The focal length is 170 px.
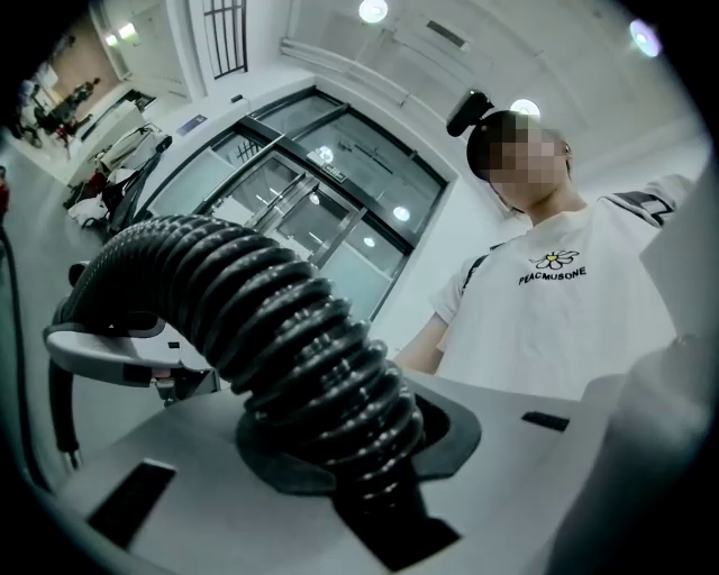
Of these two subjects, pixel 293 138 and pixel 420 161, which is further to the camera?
pixel 420 161

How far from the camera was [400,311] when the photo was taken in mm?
1984

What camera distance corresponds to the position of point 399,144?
281.0 centimetres

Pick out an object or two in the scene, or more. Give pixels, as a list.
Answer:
- hose (293,336)

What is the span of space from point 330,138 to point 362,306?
2.93 metres

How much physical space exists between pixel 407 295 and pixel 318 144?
283.7 cm

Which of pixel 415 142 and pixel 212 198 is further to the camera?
pixel 415 142

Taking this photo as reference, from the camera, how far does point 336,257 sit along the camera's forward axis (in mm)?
2186

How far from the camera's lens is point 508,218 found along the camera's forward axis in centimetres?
290.6

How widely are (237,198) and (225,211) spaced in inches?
9.48

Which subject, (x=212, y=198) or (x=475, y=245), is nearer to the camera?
(x=212, y=198)

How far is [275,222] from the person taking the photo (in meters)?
1.92

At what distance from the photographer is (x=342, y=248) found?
222.5 cm

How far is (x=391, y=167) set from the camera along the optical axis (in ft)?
9.00

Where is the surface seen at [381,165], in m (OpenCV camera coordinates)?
(0.416, -2.140, 2.683)

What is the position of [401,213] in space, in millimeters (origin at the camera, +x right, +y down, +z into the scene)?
(727, -1181, 2685)

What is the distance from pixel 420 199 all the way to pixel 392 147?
4.051 feet

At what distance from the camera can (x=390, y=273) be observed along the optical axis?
2.46 m
